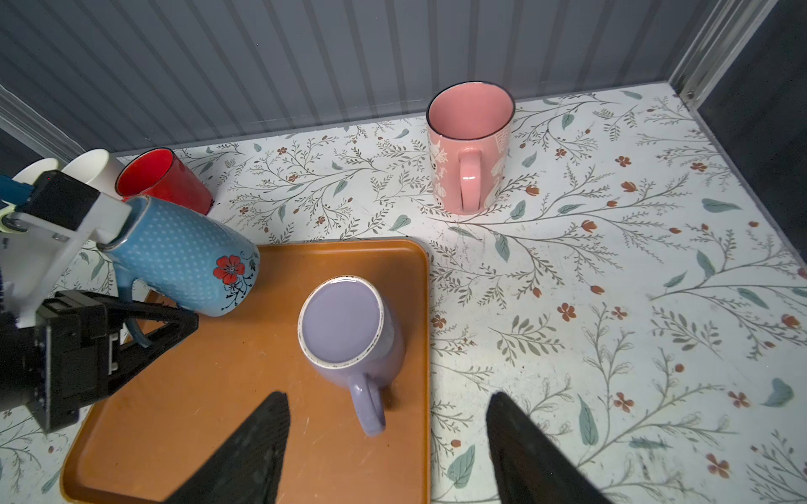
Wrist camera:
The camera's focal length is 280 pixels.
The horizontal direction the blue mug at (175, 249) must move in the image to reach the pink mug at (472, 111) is right.
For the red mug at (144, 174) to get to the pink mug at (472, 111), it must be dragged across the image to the right.
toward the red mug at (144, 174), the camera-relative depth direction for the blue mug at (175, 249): farther
